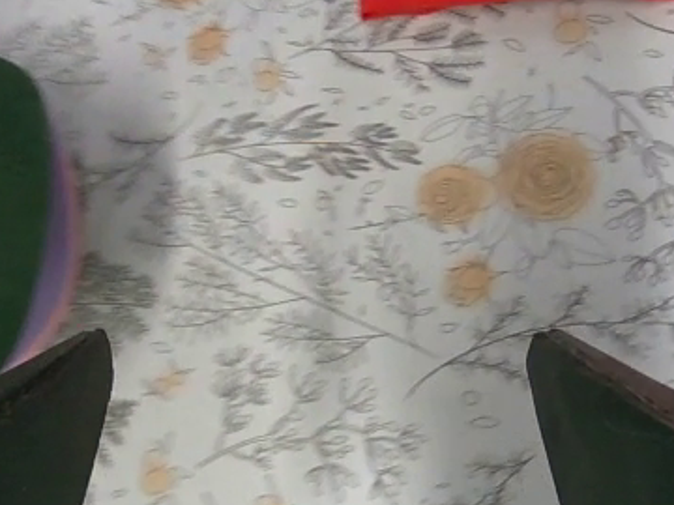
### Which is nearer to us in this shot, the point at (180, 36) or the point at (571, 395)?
the point at (571, 395)

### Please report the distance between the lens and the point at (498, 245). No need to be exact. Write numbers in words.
three hundred fourteen millimetres

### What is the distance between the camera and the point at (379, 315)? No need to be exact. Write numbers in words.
three hundred twenty-one millimetres

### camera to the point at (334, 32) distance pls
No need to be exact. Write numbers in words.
three hundred forty-seven millimetres

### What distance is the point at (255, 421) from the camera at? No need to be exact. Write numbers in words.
three hundred twenty-six millimetres

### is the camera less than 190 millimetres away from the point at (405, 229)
no

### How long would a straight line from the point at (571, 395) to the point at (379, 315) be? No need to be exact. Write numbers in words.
one hundred ninety-seven millimetres

